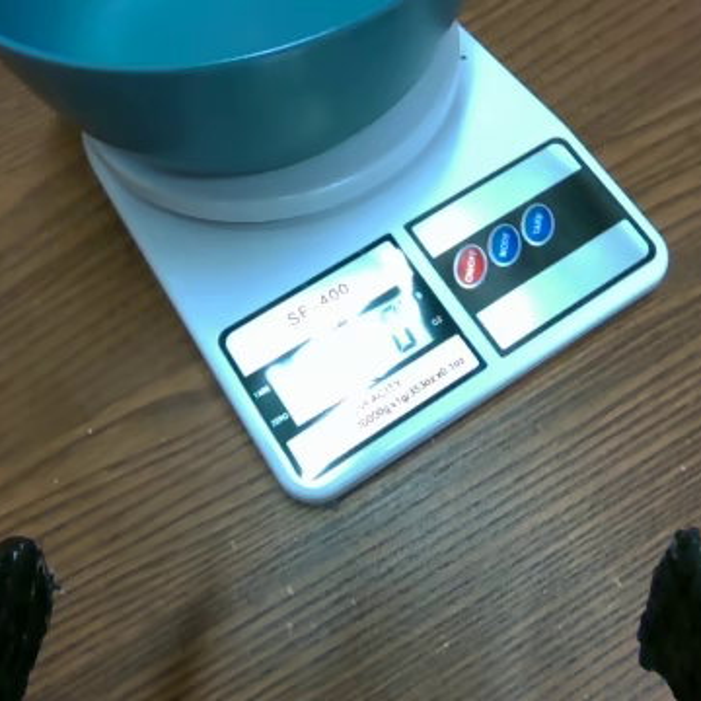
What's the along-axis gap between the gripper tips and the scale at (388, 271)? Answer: ~5.1 inches
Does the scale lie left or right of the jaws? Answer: right
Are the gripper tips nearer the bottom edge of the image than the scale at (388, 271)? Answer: yes
